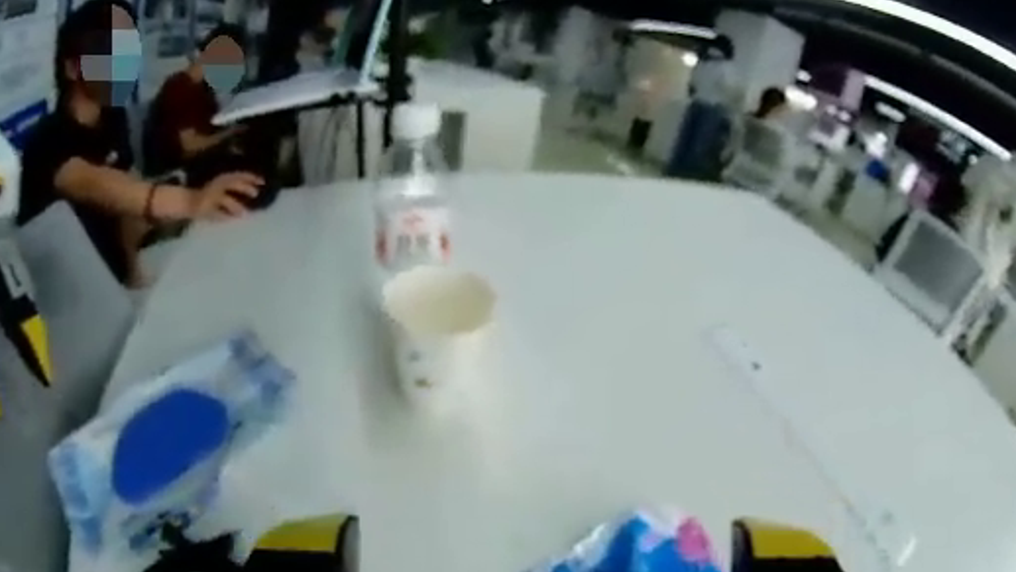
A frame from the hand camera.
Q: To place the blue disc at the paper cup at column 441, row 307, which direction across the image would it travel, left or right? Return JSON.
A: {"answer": "right"}
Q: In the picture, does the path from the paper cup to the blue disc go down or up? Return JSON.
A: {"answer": "down"}
